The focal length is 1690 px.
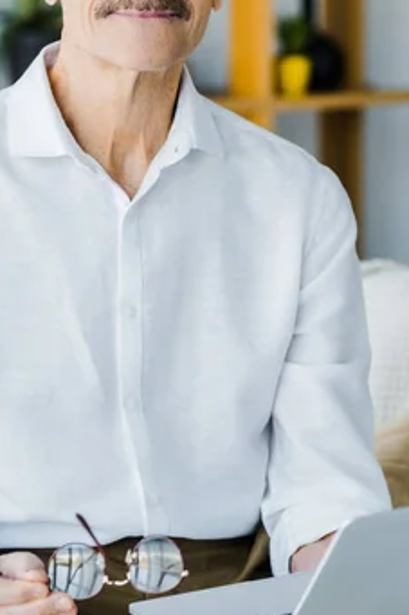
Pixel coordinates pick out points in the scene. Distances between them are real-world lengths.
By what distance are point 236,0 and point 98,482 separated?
248 cm

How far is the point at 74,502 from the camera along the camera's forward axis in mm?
1660

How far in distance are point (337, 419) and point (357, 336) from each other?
0.10 metres

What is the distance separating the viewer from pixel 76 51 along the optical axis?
1.72m

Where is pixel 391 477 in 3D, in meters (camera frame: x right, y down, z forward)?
(0.22, 0.20, 1.98)

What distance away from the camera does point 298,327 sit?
1754mm

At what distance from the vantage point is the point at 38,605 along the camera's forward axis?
1366 mm

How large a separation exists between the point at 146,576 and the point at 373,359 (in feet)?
3.06

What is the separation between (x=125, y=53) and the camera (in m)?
1.68

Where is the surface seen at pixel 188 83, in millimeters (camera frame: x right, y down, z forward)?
(-17, -237, 1786)

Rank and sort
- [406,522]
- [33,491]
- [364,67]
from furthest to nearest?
[364,67]
[33,491]
[406,522]

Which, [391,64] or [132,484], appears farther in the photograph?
[391,64]

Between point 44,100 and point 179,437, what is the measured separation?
365 millimetres

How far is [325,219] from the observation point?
177cm

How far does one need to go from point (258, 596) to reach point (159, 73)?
562 mm

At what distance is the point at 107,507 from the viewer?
167cm

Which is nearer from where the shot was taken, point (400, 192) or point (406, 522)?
point (406, 522)

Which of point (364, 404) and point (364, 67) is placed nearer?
point (364, 404)

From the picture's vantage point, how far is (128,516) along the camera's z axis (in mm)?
1679

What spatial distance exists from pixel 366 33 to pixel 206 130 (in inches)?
106

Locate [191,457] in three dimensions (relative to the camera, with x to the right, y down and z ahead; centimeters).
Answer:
(-1, 15, 170)

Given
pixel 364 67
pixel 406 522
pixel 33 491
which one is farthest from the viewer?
pixel 364 67

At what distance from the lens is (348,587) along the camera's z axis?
1274 mm
